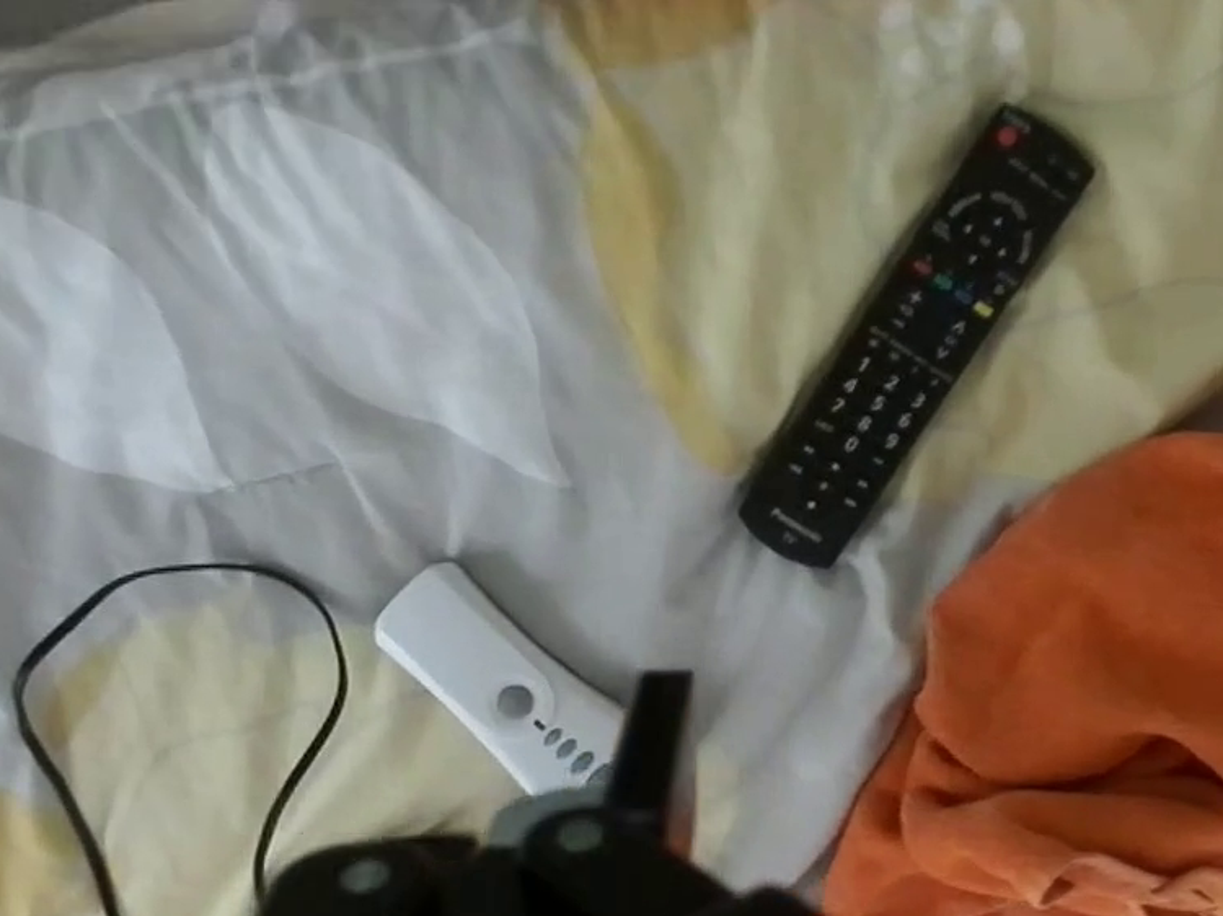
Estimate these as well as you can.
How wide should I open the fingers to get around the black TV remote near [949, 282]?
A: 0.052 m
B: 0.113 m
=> A: 0.052 m
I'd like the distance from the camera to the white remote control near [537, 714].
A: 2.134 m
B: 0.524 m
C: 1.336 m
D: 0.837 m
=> B: 0.524 m
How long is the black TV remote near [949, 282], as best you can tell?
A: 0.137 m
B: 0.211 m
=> B: 0.211 m
